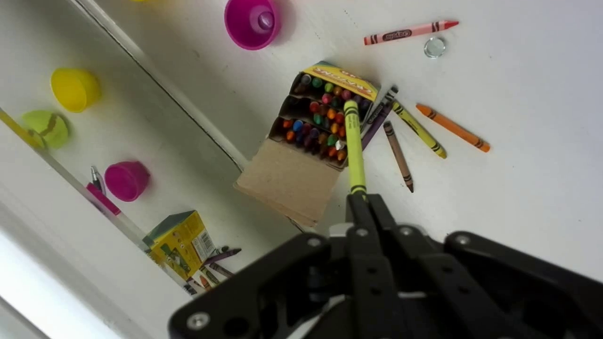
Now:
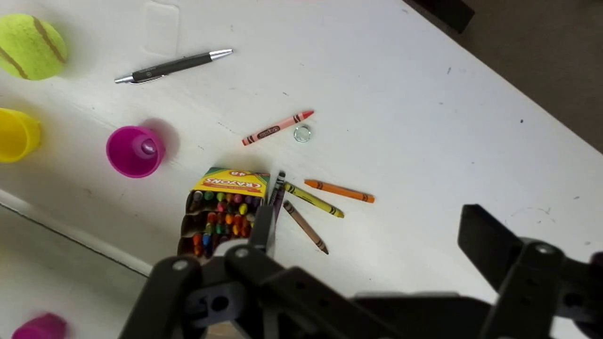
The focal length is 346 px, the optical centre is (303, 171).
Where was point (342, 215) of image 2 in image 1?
[444, 156]
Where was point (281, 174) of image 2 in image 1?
[394, 89]
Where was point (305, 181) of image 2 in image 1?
[417, 104]
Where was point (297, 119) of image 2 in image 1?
[435, 28]
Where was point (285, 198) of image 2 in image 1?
[388, 118]
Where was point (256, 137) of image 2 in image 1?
[381, 38]
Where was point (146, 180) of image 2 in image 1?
[253, 56]
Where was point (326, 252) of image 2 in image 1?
[411, 190]
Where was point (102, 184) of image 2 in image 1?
[211, 49]
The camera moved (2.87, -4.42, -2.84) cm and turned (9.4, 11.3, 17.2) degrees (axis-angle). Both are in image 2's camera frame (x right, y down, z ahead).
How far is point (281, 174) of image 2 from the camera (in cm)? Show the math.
Same point in image 1: (394, 89)
Lens distortion: small
Without the rotation = (394, 89) rotated by (-9.4, -11.3, -17.2) degrees = (305, 136)
Shift in y = 136 - 174 = -38 px
Pixels from centre = 136 - 171 = -35 px
Depth = (focal length * move down - pixels from centre * move ahead) / shift = (346 * (-4.42) - (-35) * (-2.84)) / (-38) = (-1529.32 - 99.4) / (-38) = -1628.72 / (-38) = 42.9 cm
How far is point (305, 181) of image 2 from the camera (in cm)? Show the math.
Same point in image 1: (417, 104)
Lens distortion: small
Without the rotation = (417, 104) rotated by (-9.4, -11.3, -17.2) degrees = (329, 144)
Shift in y = 144 - 181 = -37 px
Pixels from centre = 144 - 171 = -27 px
Depth = (focal length * move down - pixels from centre * move ahead) / shift = (346 * (-4.42) - (-27) * (-2.84)) / (-37) = (-1529.32 - 76.68) / (-37) = -1606 / (-37) = 43.4 cm
